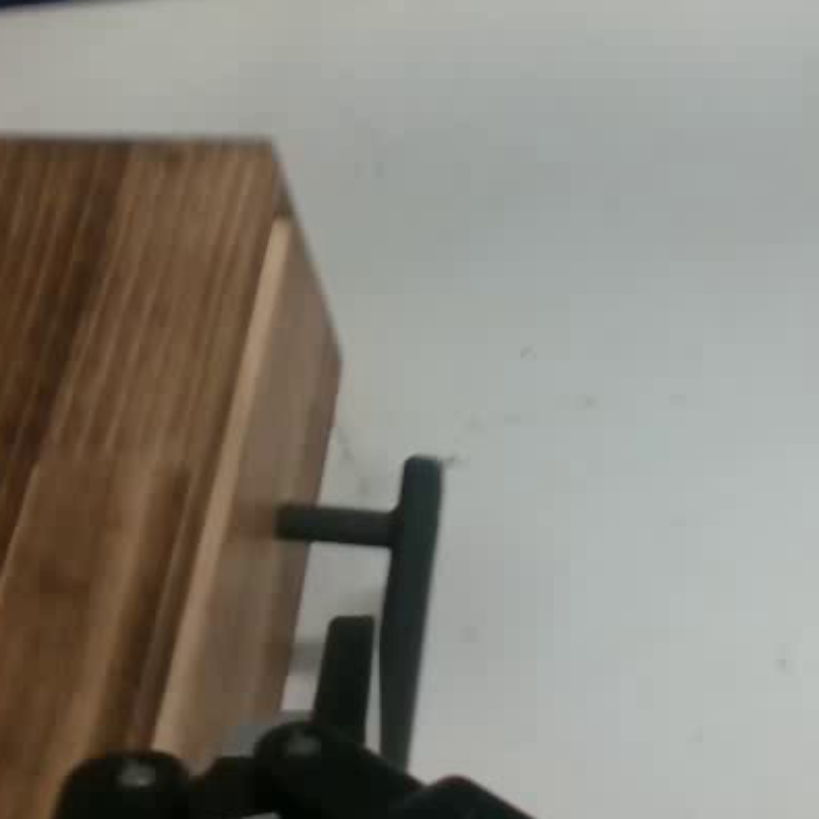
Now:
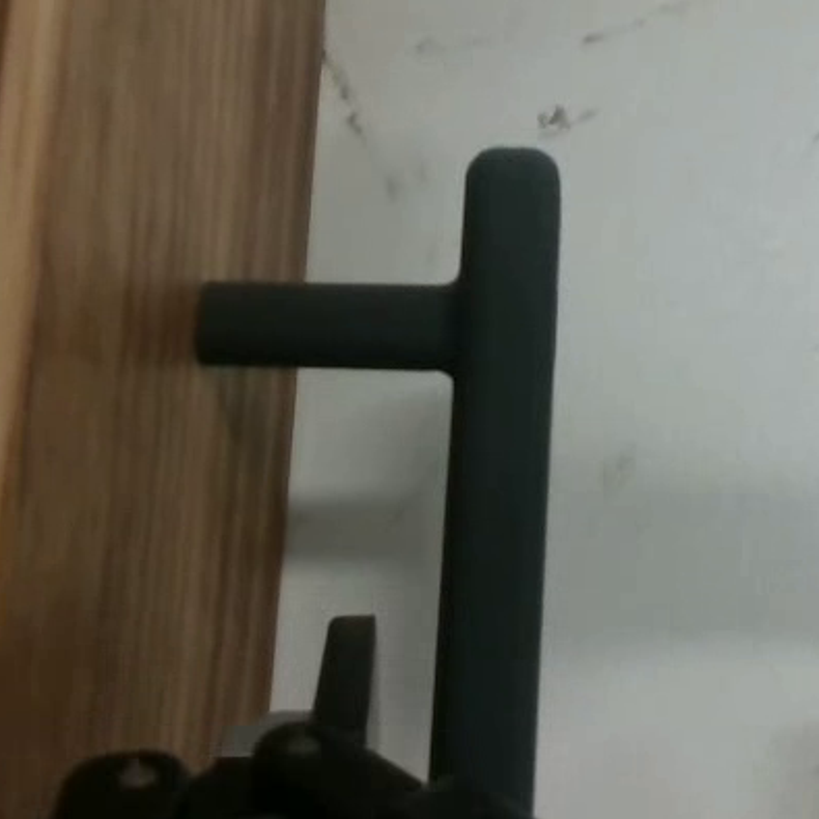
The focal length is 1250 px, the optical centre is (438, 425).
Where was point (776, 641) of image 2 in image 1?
[543, 722]
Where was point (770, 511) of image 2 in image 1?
[544, 657]
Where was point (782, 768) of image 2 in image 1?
[541, 786]
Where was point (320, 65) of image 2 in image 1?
[331, 426]
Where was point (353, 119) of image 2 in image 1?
[347, 451]
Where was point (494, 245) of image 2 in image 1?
[412, 494]
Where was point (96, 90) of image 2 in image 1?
[263, 412]
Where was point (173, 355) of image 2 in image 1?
[268, 528]
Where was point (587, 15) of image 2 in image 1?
[470, 413]
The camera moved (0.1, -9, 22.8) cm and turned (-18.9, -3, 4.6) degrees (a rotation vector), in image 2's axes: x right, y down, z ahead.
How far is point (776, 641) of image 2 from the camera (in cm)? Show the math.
Same point in image 1: (543, 722)
Lens distortion: small
With the camera's turn undone = (543, 722) rotated by (18.9, 3, -4.6) degrees = (613, 293)
Parallax in y = 293 - 641 = -348 px
Pixels from centre = 293 - 425 = -132 px
Depth = (focal length * move down - pixels from centre * move ahead) / parallax = (1250 * (-9) - (-132) * 22.8) / (-348) = (-11250 - (-3009.6)) / (-348) = -8240.4 / (-348) = 23.7 cm
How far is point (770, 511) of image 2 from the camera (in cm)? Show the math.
Same point in image 1: (544, 657)
Lens distortion: small
With the camera's turn undone = (544, 657) rotated by (18.9, 3, -4.6) degrees = (612, 229)
Parallax in y = 229 - 511 = -282 px
Pixels from centre = 229 - 425 = -196 px
Depth = (focal length * move down - pixels from centre * move ahead) / parallax = (1250 * (-9) - (-196) * 22.8) / (-282) = (-11250 - (-4468.8)) / (-282) = -6781.2 / (-282) = 24.0 cm
